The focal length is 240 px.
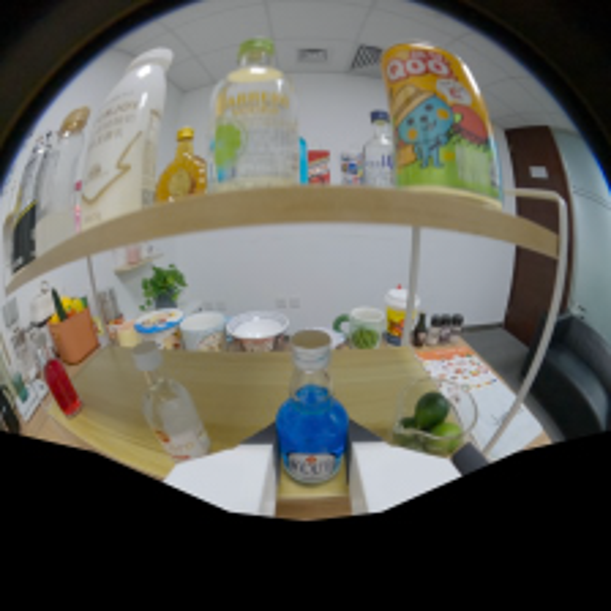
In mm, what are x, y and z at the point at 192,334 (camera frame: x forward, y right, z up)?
(503, -260, -62)

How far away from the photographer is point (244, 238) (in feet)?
6.051

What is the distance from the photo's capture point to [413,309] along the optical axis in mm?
286

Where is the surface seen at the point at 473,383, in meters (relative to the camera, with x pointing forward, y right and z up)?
(0.423, 0.382, -0.174)

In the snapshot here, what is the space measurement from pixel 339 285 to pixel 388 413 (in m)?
1.848

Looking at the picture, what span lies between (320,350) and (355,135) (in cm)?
208.4

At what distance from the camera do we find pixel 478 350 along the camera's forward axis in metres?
1.880

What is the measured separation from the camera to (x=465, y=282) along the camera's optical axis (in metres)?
2.037

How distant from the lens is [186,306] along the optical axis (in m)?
1.372

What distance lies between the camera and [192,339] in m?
0.510

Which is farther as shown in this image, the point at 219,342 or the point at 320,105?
the point at 320,105

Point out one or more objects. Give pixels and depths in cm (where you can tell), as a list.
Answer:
- round blue syrup bottle (312,429): 10.6 cm
- wooden shelf (293,208): 6.1 cm
- small plant (165,285): 120.8 cm
- clear bottle (173,410)
- red bottle (61,388)
- yellow carton (437,121)

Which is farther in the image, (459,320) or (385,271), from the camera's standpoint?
(385,271)

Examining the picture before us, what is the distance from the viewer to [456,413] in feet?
0.432

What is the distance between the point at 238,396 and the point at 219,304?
1.952 m

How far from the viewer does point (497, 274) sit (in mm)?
2011

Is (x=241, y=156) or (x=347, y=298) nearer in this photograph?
(x=241, y=156)

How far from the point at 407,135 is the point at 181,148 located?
196mm
